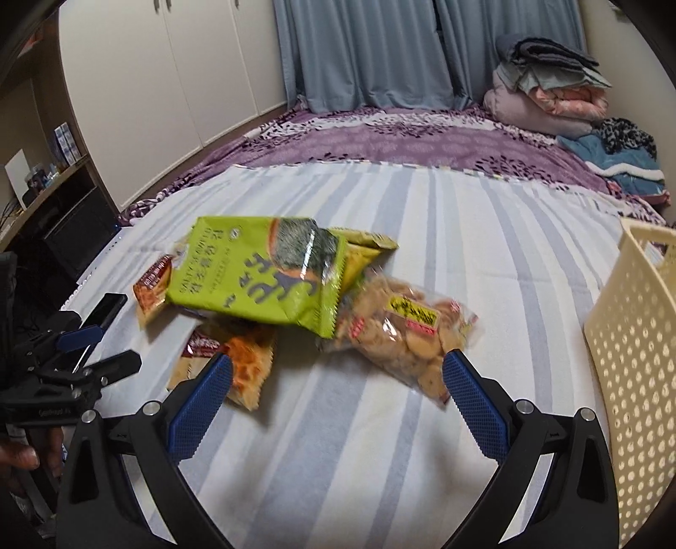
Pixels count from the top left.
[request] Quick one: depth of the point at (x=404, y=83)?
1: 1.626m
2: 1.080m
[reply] 2
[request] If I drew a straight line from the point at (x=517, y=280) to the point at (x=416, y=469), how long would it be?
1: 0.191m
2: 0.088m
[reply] 1
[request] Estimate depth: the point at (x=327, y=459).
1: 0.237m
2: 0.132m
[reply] 2
